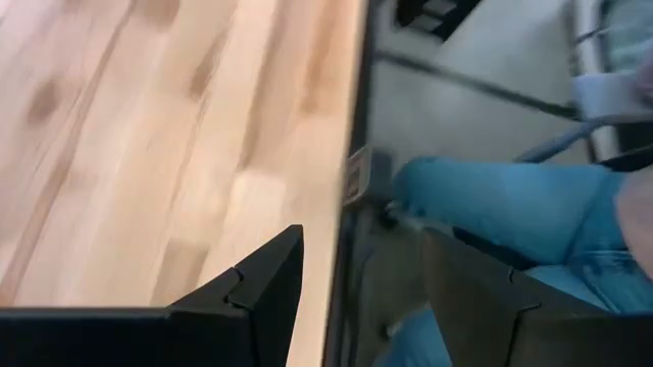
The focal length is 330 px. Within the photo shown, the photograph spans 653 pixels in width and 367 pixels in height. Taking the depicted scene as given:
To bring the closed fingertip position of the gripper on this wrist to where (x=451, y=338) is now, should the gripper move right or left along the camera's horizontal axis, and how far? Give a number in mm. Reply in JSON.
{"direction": "right", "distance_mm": 20}

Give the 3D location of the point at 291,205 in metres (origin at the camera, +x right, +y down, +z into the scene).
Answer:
(-0.033, 0.017, 0.293)

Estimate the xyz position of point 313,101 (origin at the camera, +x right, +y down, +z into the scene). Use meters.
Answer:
(-0.015, -0.085, 0.330)

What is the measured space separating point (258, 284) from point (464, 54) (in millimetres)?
1775

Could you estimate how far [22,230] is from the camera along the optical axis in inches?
8.99

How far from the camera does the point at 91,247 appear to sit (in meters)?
0.238

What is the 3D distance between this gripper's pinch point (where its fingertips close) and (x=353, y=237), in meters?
0.189

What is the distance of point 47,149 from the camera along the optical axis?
0.811ft

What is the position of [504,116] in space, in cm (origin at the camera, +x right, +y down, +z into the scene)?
(82.6, -32.9, 154.0)

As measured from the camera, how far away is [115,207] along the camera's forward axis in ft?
0.821

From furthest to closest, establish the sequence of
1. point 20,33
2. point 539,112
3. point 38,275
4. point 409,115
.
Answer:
point 539,112
point 409,115
point 20,33
point 38,275

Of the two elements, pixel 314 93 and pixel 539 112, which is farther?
pixel 539 112

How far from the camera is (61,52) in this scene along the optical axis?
0.888 ft

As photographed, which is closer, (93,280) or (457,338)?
(457,338)

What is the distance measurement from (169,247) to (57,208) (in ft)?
0.272

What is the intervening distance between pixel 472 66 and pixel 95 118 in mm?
1655

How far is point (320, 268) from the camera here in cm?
28.5

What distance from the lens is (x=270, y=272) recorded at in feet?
0.236

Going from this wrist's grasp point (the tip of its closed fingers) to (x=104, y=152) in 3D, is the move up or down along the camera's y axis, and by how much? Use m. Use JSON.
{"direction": "up", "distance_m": 0.046}

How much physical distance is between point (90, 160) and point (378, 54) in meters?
0.300

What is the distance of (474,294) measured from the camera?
69 millimetres

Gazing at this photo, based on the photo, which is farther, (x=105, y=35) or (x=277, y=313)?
(x=105, y=35)

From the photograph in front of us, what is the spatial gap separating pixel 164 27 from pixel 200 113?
9.4 centimetres

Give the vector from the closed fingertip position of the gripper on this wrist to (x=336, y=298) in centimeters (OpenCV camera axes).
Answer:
(-0.4, 7.6, 17.2)

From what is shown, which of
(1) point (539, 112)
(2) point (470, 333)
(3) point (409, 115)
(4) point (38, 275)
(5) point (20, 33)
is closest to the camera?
(2) point (470, 333)

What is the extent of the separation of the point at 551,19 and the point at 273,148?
232.6 cm

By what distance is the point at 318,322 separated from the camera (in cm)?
27.1
